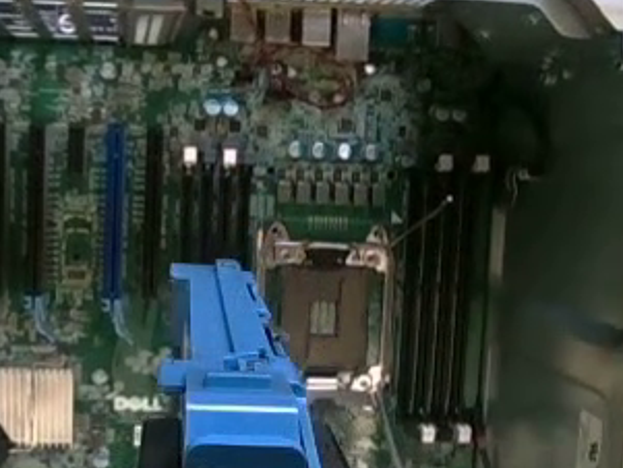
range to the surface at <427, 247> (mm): 468
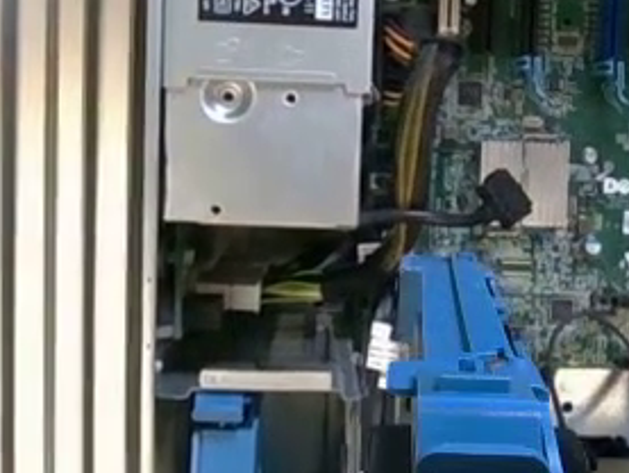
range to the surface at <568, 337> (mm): 450
